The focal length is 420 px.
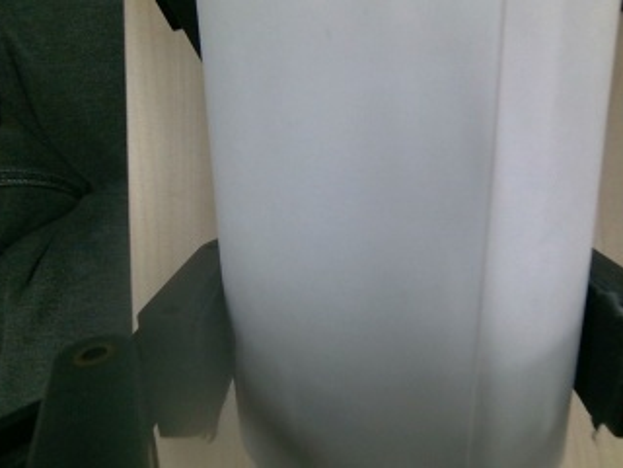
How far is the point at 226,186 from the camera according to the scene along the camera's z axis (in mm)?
71

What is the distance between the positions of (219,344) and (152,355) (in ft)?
0.040

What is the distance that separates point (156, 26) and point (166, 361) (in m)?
0.206

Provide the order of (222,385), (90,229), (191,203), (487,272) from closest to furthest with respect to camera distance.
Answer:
1. (487,272)
2. (222,385)
3. (191,203)
4. (90,229)

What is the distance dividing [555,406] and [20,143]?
1.196ft

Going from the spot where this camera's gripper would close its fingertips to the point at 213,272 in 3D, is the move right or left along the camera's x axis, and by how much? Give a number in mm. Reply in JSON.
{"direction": "left", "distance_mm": 38}

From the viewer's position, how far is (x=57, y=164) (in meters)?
0.329

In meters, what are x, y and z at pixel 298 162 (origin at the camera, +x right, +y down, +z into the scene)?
(-0.002, -0.010, 0.061)

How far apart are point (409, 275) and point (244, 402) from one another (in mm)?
45

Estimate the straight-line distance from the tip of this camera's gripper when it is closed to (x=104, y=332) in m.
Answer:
0.225

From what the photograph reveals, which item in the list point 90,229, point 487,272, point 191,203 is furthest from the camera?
point 90,229

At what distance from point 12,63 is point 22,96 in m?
0.024

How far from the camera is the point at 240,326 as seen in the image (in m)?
0.078

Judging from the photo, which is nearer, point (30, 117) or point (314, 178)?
point (314, 178)

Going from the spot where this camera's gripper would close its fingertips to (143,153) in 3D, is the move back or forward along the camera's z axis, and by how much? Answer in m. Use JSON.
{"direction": "forward", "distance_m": 0.106}

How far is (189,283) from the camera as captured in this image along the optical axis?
79mm

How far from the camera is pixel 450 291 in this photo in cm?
6.0

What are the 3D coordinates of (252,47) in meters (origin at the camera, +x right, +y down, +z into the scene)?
(-0.008, -0.026, 0.061)

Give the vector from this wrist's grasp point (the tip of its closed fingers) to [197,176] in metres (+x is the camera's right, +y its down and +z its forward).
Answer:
(-0.075, -0.035, 0.104)

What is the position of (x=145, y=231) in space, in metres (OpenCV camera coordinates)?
(-0.080, -0.001, 0.213)

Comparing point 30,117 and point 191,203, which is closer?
point 191,203

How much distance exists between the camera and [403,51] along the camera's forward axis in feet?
0.174

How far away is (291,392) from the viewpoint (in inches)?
2.87

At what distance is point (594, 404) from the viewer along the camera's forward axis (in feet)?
0.234

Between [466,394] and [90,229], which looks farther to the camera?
[90,229]

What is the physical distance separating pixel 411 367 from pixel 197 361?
0.035m

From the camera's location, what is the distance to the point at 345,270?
63 mm
